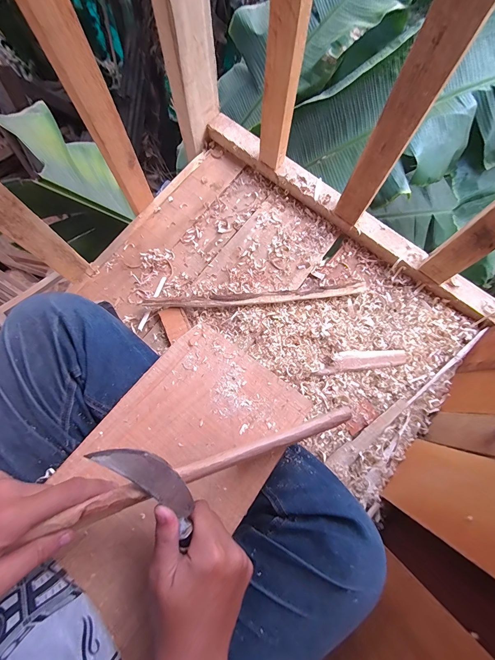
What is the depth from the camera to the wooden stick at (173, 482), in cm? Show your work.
Edges: (24, 541), (351, 413)
Physical size parallel to the image plane: about 29.1 cm
Size in the image = sqrt((351 - 24)^2 + (541 - 413)^2) = 351 px
Focal length: about 290 px
Depth = focal length * physical size / size in the image = 290 * 29.1 / 351 = 24.0 cm
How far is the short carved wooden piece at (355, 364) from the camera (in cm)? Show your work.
Edges: (314, 372), (406, 361)
Physical size parallel to the image plane: about 17.4 cm
Size in the image = sqrt((406 - 314)^2 + (372 - 361)^2) = 93 px
Depth = focal length * physical size / size in the image = 290 * 17.4 / 93 = 54.3 cm
